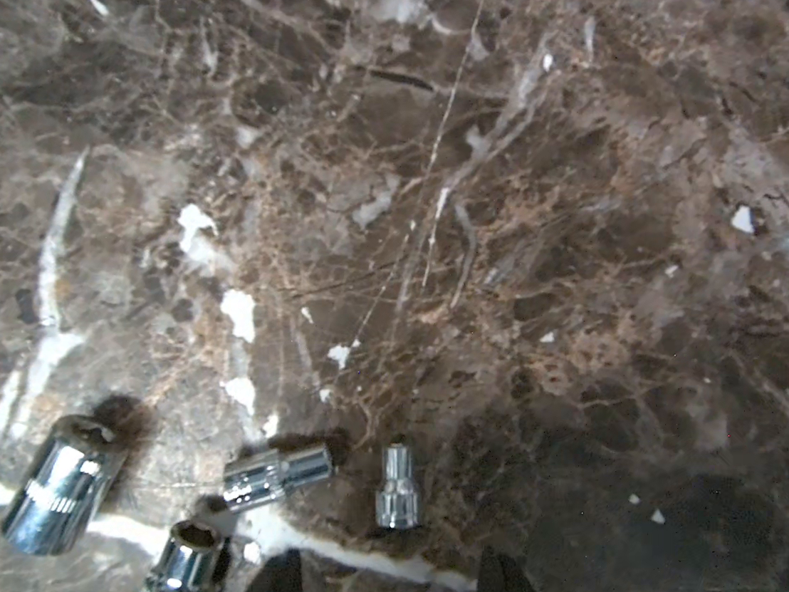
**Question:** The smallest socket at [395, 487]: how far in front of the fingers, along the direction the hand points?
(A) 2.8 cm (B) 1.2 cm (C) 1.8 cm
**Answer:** A

